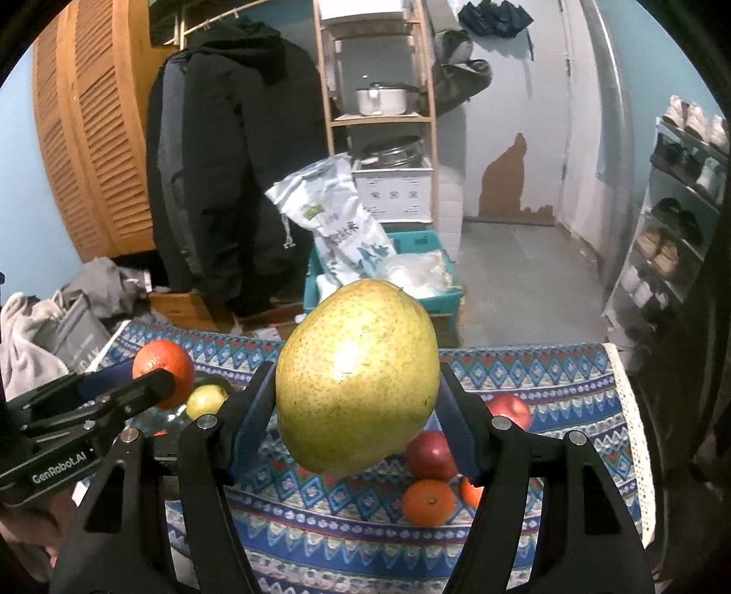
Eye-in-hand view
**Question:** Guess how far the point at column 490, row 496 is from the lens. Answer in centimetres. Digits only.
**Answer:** 4.5

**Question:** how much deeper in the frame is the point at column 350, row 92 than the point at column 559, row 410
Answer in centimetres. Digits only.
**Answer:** 49.9

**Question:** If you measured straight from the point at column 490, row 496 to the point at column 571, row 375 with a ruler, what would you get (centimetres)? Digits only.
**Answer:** 46.8

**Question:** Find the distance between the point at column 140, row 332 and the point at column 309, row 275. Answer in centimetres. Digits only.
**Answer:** 46.4

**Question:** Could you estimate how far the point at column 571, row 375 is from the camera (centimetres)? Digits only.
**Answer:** 35.6

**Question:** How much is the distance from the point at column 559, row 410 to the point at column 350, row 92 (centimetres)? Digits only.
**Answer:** 109.2

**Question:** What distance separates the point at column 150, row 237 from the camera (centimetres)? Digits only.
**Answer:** 75.8

